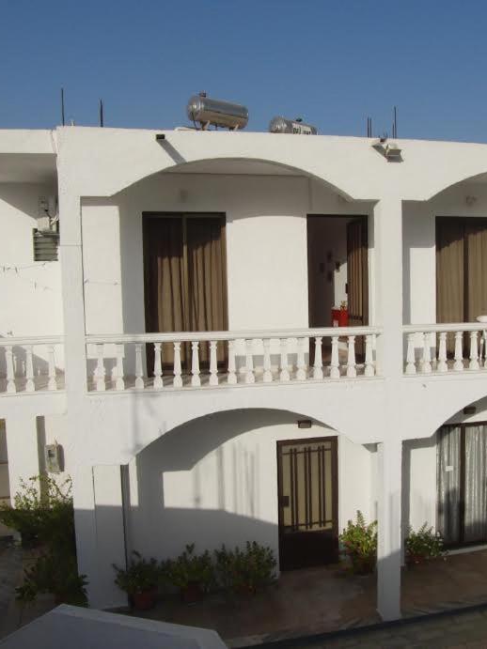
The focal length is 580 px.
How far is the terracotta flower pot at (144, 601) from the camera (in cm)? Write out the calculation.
Opposite edges: (129, 600), (156, 600)
True size ≈ 38.2 cm
Size in pixels = 156 - 129 = 27 px
Depth = focal length * true size / size in pixels = 580 * 38.2 / 27 = 820.6 cm
